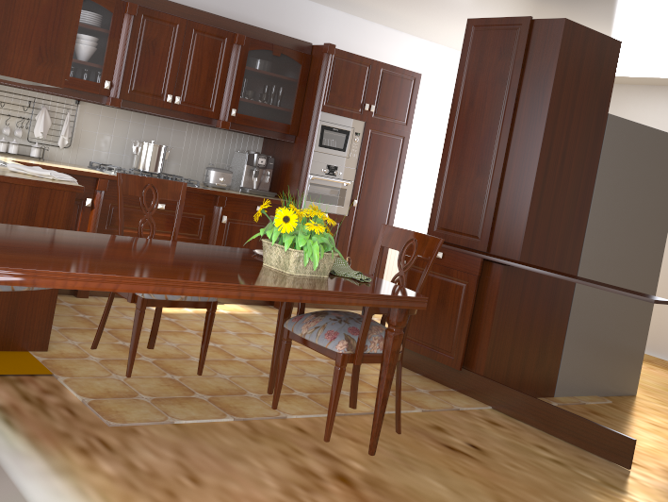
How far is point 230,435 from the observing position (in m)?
3.41

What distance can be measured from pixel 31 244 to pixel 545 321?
11.3ft

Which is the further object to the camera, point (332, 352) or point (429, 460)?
point (429, 460)

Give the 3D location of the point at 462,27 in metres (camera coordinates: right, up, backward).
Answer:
(1.05, 1.82, -6.72)

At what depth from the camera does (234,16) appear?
633 cm

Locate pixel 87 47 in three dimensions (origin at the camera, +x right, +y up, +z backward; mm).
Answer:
(-1584, 1299, -5214)

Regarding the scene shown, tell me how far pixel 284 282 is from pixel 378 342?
61cm

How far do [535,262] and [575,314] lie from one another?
0.56 metres

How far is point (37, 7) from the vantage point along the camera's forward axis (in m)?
3.68

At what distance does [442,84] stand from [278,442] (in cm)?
513

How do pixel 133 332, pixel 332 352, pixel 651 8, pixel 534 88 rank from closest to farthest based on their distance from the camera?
pixel 332 352 → pixel 133 332 → pixel 534 88 → pixel 651 8

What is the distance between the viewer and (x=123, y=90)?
213 inches

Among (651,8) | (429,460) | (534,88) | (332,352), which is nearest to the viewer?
(332,352)

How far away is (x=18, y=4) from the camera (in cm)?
363

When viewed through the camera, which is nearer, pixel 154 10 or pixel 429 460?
pixel 429 460

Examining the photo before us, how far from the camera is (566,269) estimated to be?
504 centimetres

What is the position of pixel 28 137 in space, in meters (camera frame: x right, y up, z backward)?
(-2.07, 0.77, -5.55)

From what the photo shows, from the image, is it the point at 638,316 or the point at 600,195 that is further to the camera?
the point at 638,316

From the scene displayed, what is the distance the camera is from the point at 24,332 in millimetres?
3944

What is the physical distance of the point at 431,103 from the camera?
25.5 feet

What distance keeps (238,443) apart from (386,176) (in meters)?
3.85

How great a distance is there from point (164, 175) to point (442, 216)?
2.24m

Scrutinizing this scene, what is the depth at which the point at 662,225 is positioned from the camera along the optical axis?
5.61m
